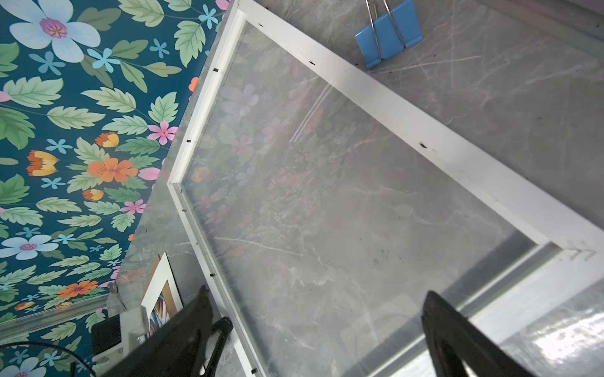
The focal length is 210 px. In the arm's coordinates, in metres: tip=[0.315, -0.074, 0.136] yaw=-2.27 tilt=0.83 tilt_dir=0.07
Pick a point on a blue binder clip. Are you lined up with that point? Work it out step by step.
Blue binder clip: at (389, 33)
Where the gripper would land if lowered vertically: (396, 252)
Gap right in the image: about 0.008 m, ignoring height (the point only appears left of the landing spot because of the viewpoint)
Gap up in the image: about 0.180 m
Image right, in the arm's axes = (cos(yaw), sin(yaw)) = (cos(-2.27), sin(-2.27)) = (-0.644, -0.765)
Image up, in the arm's axes = (-sin(yaw), cos(yaw)) = (0.765, -0.644)
Move = gap right * image right + gap up * image up = 0.008 * (-0.644, -0.765) + 0.180 * (0.765, -0.644) = (0.133, -0.122) m
Target = tip + move = (0.315, -0.074) + (0.133, -0.122) = (0.448, -0.196) m
Distance to move = sqrt(0.133^2 + (-0.122)^2) = 0.180 m
Lined up (within 0.02 m)? 0.180 >= 0.02, so no
